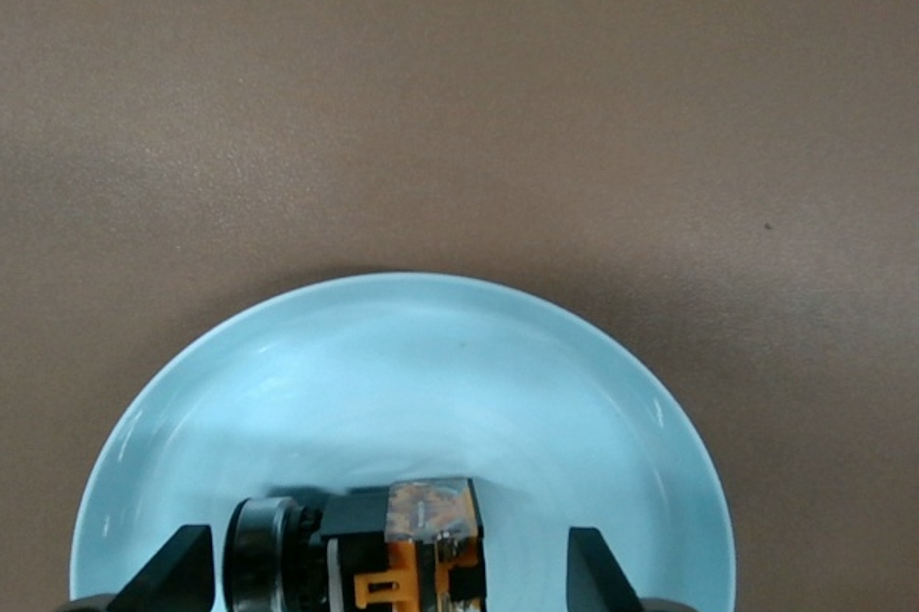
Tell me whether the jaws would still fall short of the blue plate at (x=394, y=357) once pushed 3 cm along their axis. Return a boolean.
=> false
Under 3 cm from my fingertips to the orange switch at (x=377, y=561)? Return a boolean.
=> true
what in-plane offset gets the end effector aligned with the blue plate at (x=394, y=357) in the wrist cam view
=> right: 0.1 cm, up: 5.5 cm
